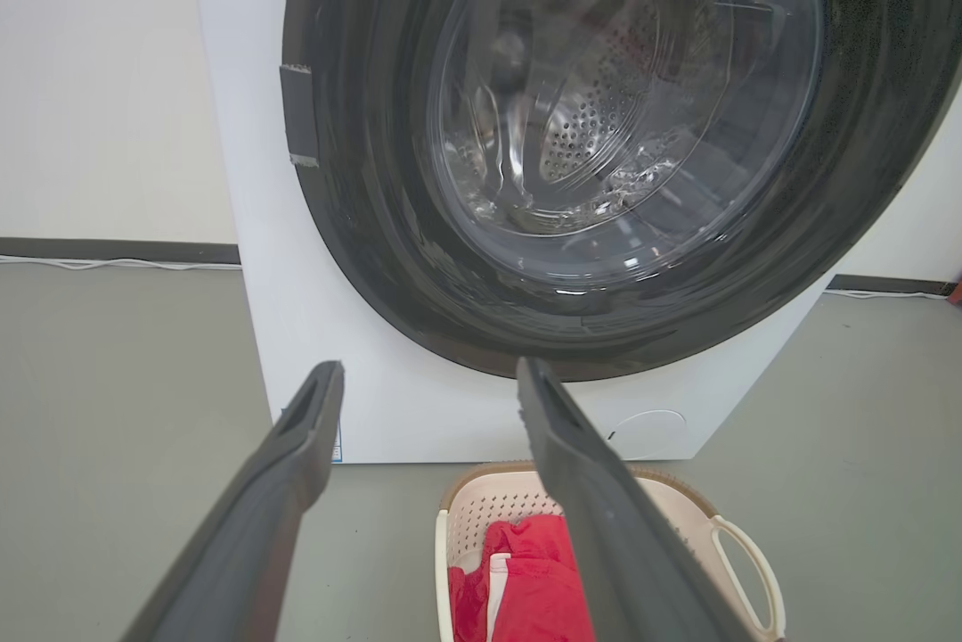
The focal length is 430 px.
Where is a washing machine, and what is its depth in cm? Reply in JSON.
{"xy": [574, 184], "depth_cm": 39.9}
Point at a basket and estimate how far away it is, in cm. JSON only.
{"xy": [499, 493], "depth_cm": 47.9}
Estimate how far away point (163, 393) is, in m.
0.686
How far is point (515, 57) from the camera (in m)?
0.327
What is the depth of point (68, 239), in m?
0.978
